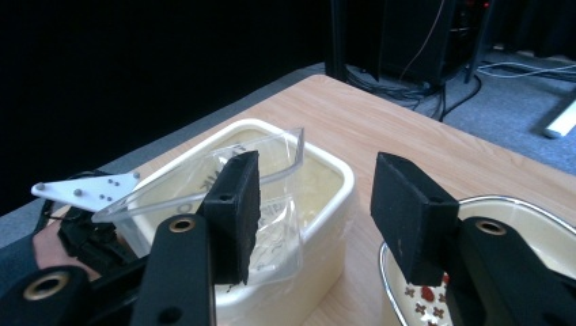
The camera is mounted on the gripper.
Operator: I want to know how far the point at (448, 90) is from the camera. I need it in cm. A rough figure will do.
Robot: 165 cm
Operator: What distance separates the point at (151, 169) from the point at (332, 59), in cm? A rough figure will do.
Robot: 129 cm
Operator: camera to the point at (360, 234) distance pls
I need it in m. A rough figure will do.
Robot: 0.37 m
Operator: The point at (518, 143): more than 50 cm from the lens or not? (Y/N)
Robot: Y
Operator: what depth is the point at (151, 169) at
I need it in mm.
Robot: 515 mm
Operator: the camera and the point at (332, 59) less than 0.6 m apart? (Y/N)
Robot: N
